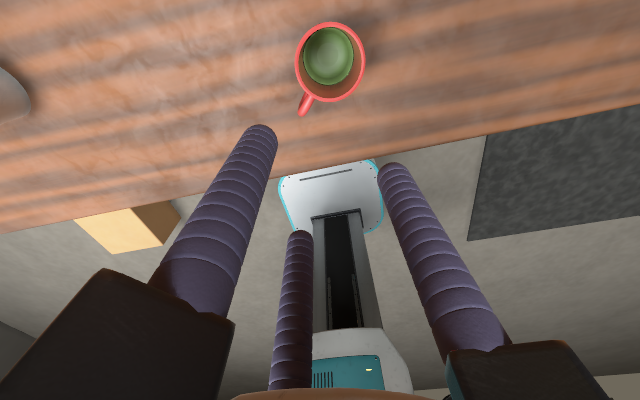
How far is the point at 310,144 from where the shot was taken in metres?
0.410

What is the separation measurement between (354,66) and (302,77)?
70 millimetres

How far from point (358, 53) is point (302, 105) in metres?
0.084

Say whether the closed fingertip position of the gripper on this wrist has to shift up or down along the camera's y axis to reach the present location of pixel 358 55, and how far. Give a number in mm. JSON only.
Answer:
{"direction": "up", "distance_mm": 154}

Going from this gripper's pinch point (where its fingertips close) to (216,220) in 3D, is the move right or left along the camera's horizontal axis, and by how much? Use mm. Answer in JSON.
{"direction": "left", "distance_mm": 24}

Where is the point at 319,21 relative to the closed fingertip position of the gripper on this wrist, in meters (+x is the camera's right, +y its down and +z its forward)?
(0.000, -0.216, 0.168)

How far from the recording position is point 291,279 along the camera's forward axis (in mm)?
125

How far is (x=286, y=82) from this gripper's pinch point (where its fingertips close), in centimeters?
26.9

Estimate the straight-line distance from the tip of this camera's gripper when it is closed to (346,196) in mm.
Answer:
1079

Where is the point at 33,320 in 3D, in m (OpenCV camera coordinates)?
(-2.858, 1.202, 2.445)

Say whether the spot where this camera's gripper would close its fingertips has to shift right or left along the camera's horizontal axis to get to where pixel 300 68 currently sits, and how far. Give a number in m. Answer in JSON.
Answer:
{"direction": "left", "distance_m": 0.022}

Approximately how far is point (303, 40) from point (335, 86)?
3.19 inches

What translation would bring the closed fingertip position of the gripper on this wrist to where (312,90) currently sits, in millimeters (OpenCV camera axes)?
(-8, -120, 147)

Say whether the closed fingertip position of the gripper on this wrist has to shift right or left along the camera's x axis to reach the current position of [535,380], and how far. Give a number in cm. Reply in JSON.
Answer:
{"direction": "right", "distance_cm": 4.4}

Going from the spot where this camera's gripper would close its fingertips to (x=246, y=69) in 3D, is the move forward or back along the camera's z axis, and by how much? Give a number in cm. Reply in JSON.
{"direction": "forward", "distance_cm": 20.1}

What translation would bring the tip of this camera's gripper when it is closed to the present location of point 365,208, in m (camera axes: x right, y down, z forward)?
(0.235, 0.052, 1.118)

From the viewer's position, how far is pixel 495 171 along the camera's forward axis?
141.0 centimetres

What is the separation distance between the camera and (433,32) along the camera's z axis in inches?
12.47

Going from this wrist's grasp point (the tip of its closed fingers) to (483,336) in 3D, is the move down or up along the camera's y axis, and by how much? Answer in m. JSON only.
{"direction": "down", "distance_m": 0.040}

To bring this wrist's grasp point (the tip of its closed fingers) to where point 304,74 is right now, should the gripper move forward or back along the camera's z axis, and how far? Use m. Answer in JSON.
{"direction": "forward", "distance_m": 0.160}
